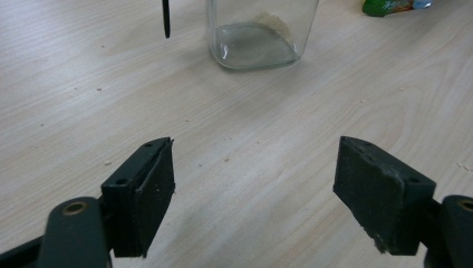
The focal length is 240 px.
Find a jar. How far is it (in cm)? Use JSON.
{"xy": [258, 29], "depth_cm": 22.3}
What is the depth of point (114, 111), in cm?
15.9
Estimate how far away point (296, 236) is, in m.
0.119
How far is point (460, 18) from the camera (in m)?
0.248
